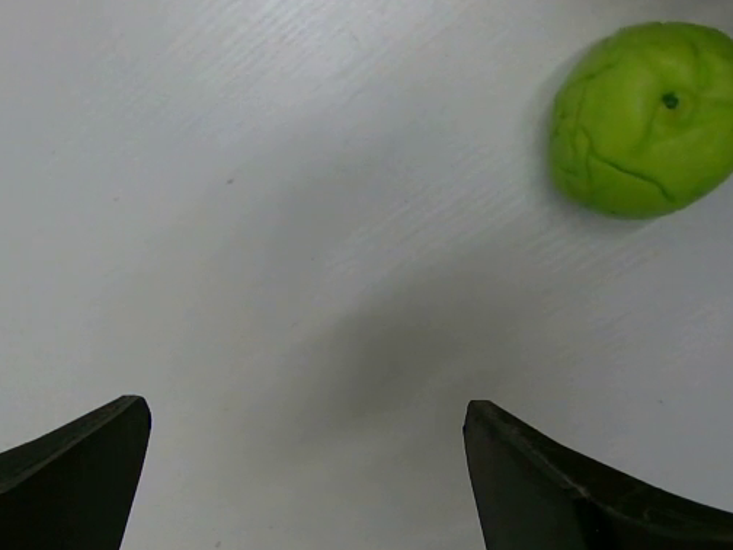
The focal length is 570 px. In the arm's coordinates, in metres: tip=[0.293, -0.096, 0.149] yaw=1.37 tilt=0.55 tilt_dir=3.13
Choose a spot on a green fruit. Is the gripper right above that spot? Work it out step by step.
Green fruit: pixel (659, 109)
Spot straight below the gripper: (346, 285)
Gap right in the image ≈ 0.104 m
Gap up in the image ≈ 0.075 m
Image right, in the arm's axes = (cos(yaw), sin(yaw)) = (cos(1.37), sin(1.37)) = (0.199, 0.980)
Image up, in the arm's axes = (-sin(yaw), cos(yaw)) = (-0.980, 0.199)
Move = gap right × image right + gap up × image up = 0.104 × (0.199, 0.980) + 0.075 × (-0.980, 0.199) = (-0.053, 0.117) m
Target = tip + move = (0.293, -0.096) + (-0.053, 0.117) = (0.240, 0.021) m
Distance to move = √((-0.053)² + 0.117²) = 0.128 m
Lined up (within 0.02 m)? 0.128 ≥ 0.02, so no
